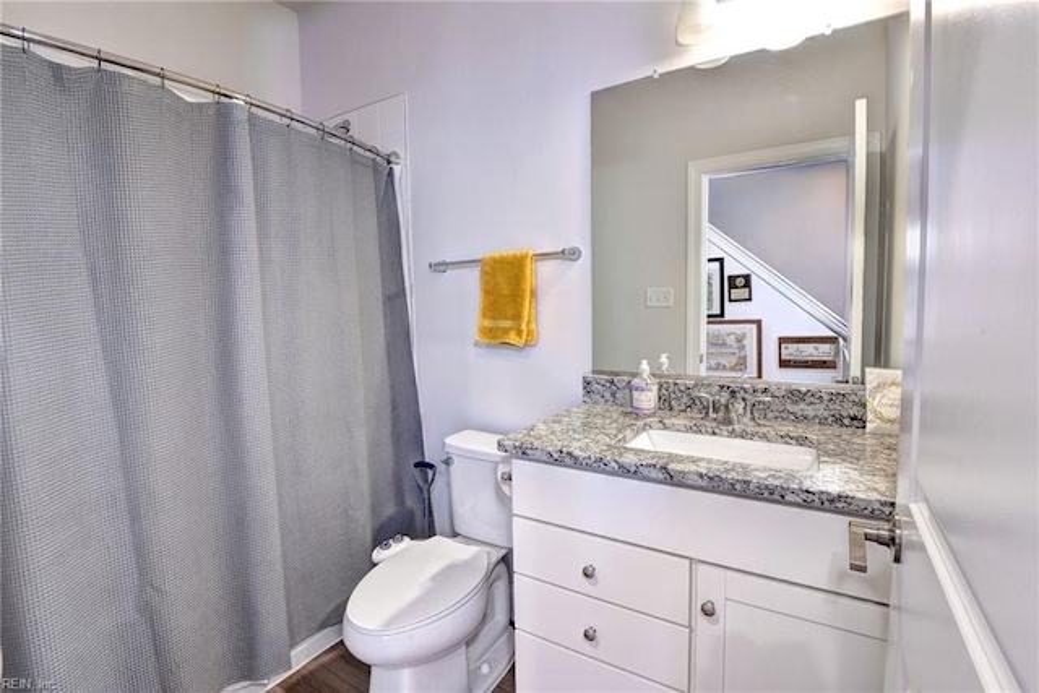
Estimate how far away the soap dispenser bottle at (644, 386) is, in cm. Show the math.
Opposite edges: (643, 358), (643, 414)
Physical size: about 16.7 cm
Size in the image = 414 - 358 = 56 px
Focal length: about 480 px
Depth = focal length * physical size / size in the image = 480 * 16.7 / 56 = 143.1 cm
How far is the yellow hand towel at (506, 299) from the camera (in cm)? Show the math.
Opposite edges: (509, 251), (509, 346)
Physical size: about 34.7 cm
Size in the image = 346 - 251 = 95 px
Depth = focal length * physical size / size in the image = 480 * 34.7 / 95 = 175.3 cm
